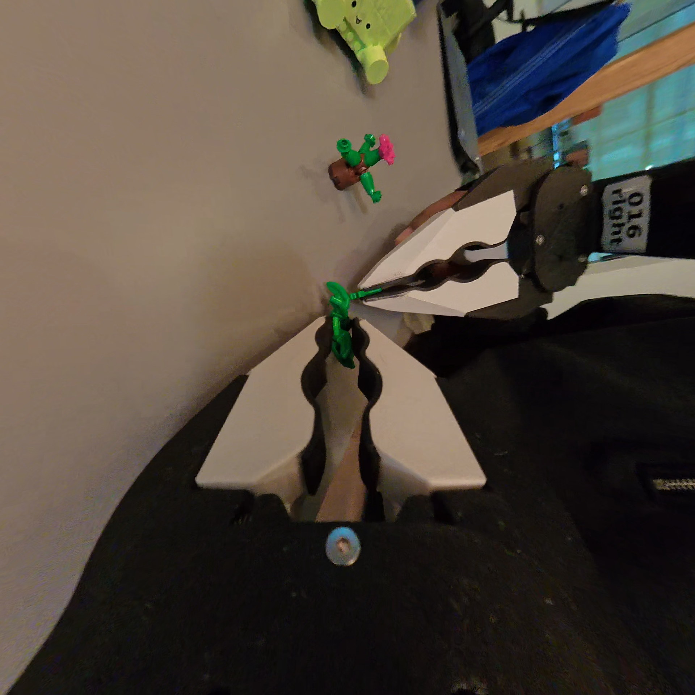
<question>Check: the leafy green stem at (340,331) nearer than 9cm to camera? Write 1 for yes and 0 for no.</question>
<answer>0</answer>
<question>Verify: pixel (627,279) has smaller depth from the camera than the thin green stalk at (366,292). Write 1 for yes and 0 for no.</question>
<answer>0</answer>
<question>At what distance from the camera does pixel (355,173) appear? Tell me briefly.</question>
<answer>17.4cm.</answer>
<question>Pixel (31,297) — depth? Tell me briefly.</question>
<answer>It's 7.4cm away.</answer>
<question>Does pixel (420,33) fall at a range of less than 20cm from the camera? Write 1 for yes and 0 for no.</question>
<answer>0</answer>
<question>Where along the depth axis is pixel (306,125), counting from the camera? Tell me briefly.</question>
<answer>Around 16.4cm.</answer>
